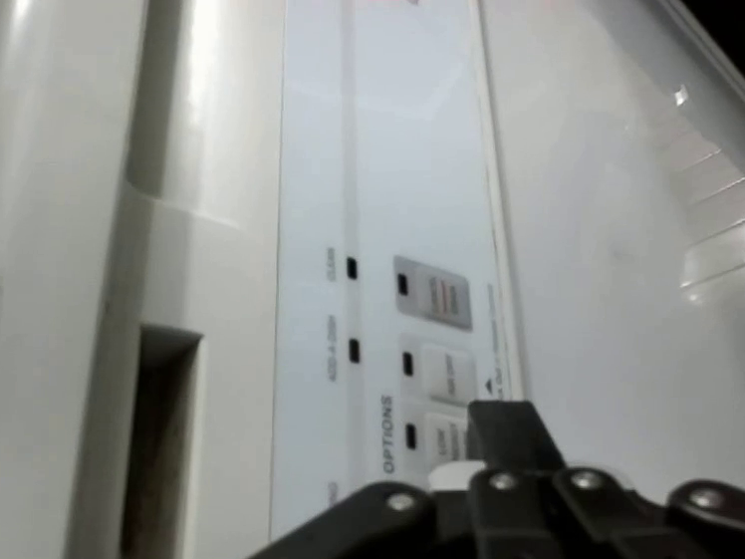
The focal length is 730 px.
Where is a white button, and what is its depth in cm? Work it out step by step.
Location: (449, 381)
Edge pixels: (448, 349), (448, 402)
Size in the image = 402 - 349 = 53 px
Real size ≈ 1.4 cm
Depth = focal length × real size / size in the image = 730 × 1.4 / 53 = 19.3 cm
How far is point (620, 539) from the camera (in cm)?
10.3
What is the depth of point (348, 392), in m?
0.163
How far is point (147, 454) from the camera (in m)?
0.148
